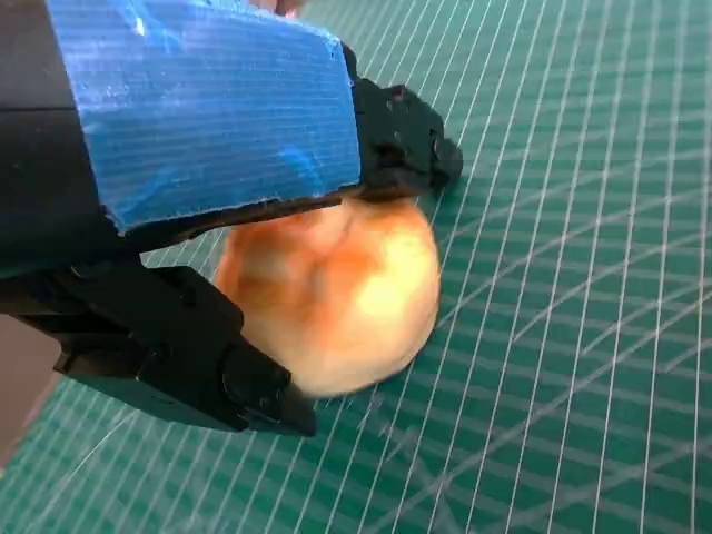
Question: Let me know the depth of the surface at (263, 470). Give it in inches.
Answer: Approx. 5.8in.

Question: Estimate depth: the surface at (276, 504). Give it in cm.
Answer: Approx. 14.0cm.

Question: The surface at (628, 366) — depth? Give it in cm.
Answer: Approx. 12.3cm.

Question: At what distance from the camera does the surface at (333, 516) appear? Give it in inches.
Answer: Approx. 5.2in.

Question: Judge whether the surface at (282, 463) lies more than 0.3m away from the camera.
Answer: No.

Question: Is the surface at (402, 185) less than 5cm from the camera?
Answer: No.

